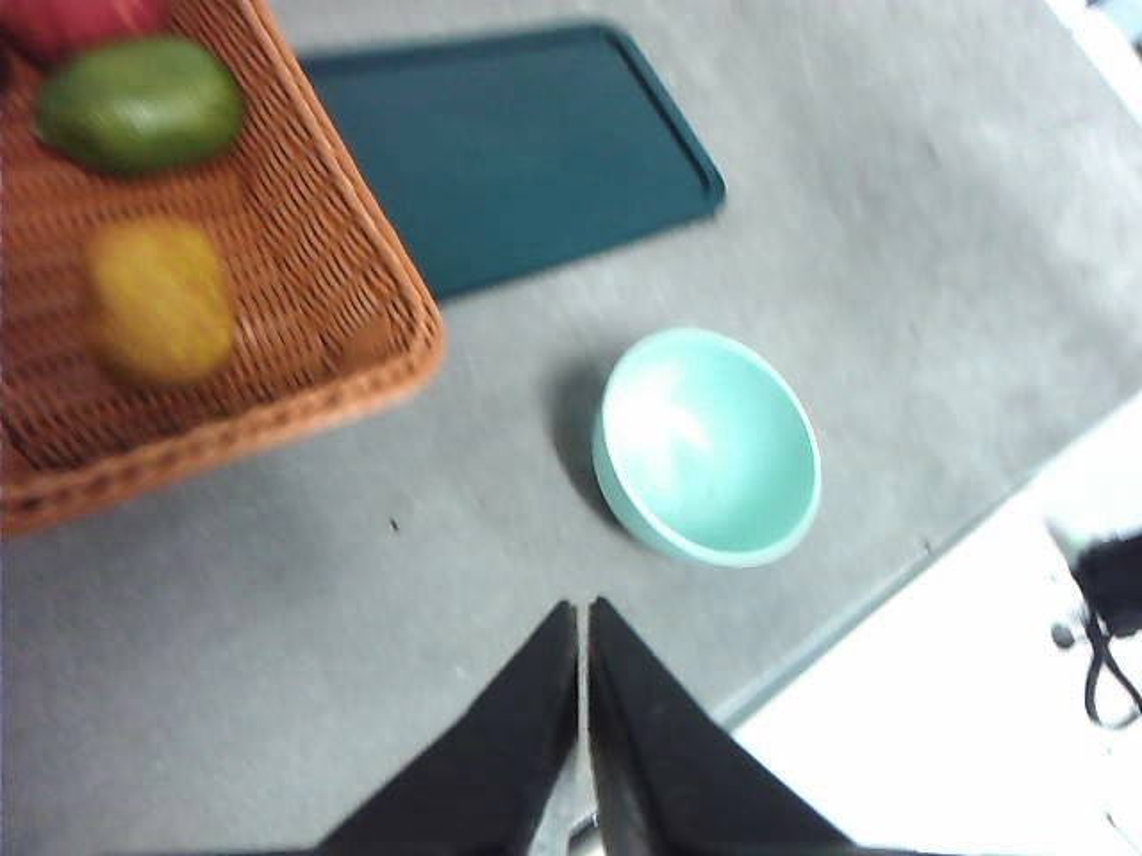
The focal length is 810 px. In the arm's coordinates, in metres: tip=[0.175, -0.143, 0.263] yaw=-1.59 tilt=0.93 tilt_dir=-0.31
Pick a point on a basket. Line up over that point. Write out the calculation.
Basket: pixel (216, 341)
Going straight down, the gripper lands at: (370, 788)
Offset right in the picture ≈ -0.087 m
Offset up in the picture ≈ 0.150 m
Picture right, in the arm's axes = (cos(yaw), sin(yaw)) = (cos(-1.59), sin(-1.59)) = (-0.019, -1.000)
Picture up, in the arm's axes = (-sin(yaw), cos(yaw)) = (1.000, -0.019)
Move = offset right × picture right + offset up × picture up = -0.087 × (-0.019, -1.000) + 0.150 × (1.000, -0.019) = (0.152, 0.084) m
New position = tip + move = (0.175, -0.143) + (0.152, 0.084) = (0.327, -0.059) m
Distance to move = √(0.152² + 0.084²) = 0.174 m
Already lined up (within 0.02 m)? 0.174 ≥ 0.02, so no
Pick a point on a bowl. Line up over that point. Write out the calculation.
Bowl: pixel (709, 448)
Going straight down, the gripper lands at: (370, 788)
Offset right in the picture ≈ 0.165 m
Offset up in the picture ≈ 0.181 m
Picture right, in the arm's axes = (cos(yaw), sin(yaw)) = (cos(-1.59), sin(-1.59)) = (-0.019, -1.000)
Picture up, in the arm's axes = (-sin(yaw), cos(yaw)) = (1.000, -0.019)
Move = offset right × picture right + offset up × picture up = 0.165 × (-0.019, -1.000) + 0.181 × (1.000, -0.019) = (0.178, -0.168) m
New position = tip + move = (0.175, -0.143) + (0.178, -0.168) = (0.353, -0.311) m
Distance to move = √(0.178² + (-0.168)²) = 0.245 m
Already lined up (within 0.02 m)? 0.245 ≥ 0.02, so no
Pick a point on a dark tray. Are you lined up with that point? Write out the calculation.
Dark tray: pixel (509, 150)
Going straight down, the gripper lands at: (370, 788)
Offset right in the picture ≈ 0.033 m
Offset up in the picture ≈ 0.345 m
Picture right, in the arm's axes = (cos(yaw), sin(yaw)) = (cos(-1.59), sin(-1.59)) = (-0.019, -1.000)
Picture up, in the arm's axes = (-sin(yaw), cos(yaw)) = (1.000, -0.019)
Move = offset right × picture right + offset up × picture up = 0.033 × (-0.019, -1.000) + 0.345 × (1.000, -0.019) = (0.344, -0.040) m
New position = tip + move = (0.175, -0.143) + (0.344, -0.040) = (0.519, -0.183) m
Distance to move = √(0.344² + (-0.040)²) = 0.346 m
Lined up (within 0.02 m)? 0.346 ≥ 0.02, so no
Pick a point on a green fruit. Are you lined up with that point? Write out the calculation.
Green fruit: pixel (141, 106)
Going straight down, the gripper lands at: (370, 788)
Offset right in the picture ≈ -0.135 m
Offset up in the picture ≈ 0.246 m
Picture right, in the arm's axes = (cos(yaw), sin(yaw)) = (cos(-1.59), sin(-1.59)) = (-0.019, -1.000)
Picture up, in the arm's axes = (-sin(yaw), cos(yaw)) = (1.000, -0.019)
Move = offset right × picture right + offset up × picture up = -0.135 × (-0.019, -1.000) + 0.246 × (1.000, -0.019) = (0.249, 0.130) m
New position = tip + move = (0.175, -0.143) + (0.249, 0.130) = (0.424, -0.013) m
Distance to move = √(0.249² + 0.130²) = 0.281 m
Lined up (within 0.02 m)? 0.281 ≥ 0.02, so no
